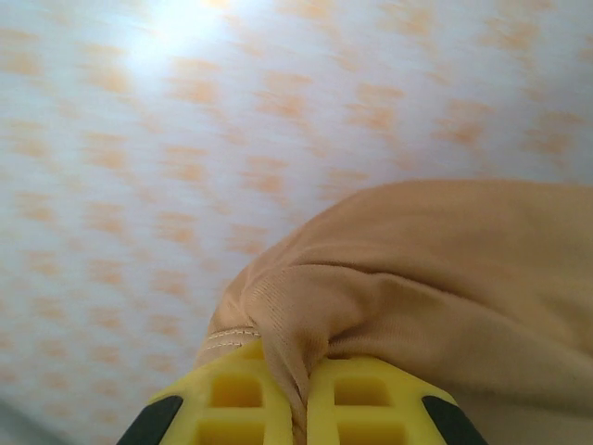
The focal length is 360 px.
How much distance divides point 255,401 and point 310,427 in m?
0.018

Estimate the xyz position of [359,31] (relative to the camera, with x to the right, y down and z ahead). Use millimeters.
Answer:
(55, -178, 339)

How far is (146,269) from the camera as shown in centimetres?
50.7

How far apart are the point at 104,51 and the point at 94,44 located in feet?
0.033

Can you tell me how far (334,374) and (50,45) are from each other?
44.8cm

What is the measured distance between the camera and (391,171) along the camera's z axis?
0.406 metres

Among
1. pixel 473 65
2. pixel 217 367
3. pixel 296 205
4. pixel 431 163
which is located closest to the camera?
pixel 217 367

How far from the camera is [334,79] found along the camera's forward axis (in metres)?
0.363

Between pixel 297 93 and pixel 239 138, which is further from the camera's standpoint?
pixel 239 138

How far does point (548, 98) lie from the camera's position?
1.165 feet

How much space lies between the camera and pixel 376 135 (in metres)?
0.388

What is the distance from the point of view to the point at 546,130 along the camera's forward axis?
0.370 meters

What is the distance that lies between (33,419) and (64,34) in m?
0.745

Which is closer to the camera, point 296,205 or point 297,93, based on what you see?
point 297,93

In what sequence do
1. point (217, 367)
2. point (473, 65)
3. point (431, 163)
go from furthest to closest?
point (431, 163)
point (473, 65)
point (217, 367)

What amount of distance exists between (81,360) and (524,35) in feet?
2.538

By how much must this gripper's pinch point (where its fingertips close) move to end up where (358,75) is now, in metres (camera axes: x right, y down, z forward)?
(0.057, -0.178, 0.266)

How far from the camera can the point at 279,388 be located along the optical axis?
66 mm

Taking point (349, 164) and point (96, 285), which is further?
point (96, 285)

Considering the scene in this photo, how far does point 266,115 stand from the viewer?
386 mm

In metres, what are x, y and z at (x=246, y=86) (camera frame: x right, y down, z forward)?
(-0.056, -0.137, 0.373)

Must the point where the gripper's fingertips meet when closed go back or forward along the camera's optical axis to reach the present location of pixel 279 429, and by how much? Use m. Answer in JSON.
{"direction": "back", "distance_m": 0.039}

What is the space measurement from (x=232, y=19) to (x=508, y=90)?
278 mm

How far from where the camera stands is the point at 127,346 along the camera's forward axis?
59.3 cm

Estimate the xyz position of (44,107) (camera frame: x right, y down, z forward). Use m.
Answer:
(-0.285, -0.125, 0.401)

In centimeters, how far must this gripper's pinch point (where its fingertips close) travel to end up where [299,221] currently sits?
35.7

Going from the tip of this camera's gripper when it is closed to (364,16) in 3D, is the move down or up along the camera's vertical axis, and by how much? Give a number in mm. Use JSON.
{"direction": "up", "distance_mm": 223}
